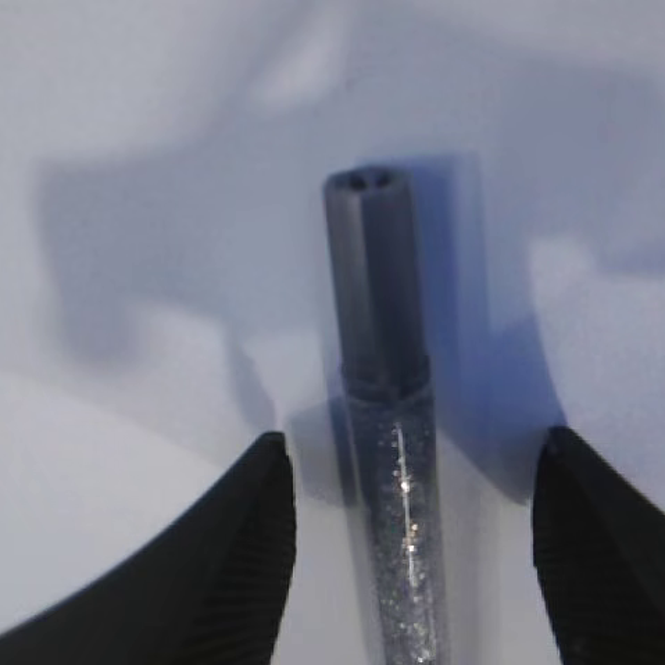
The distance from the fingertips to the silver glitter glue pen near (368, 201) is 5 cm.
